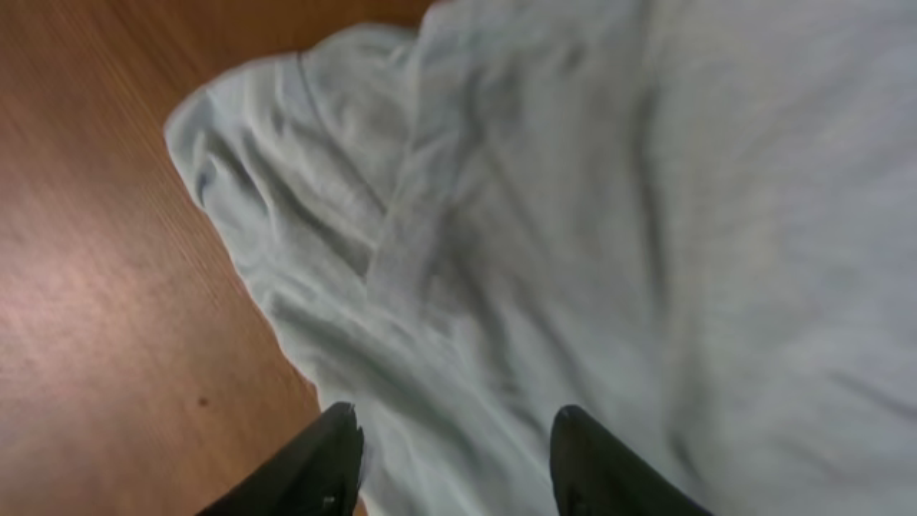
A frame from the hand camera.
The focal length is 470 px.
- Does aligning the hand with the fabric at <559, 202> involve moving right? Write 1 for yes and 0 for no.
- 1
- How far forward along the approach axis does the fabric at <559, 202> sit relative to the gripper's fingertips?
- 10.3 centimeters.
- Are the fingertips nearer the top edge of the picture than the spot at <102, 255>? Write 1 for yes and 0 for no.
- 0.
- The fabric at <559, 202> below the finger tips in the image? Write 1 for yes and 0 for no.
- 0.
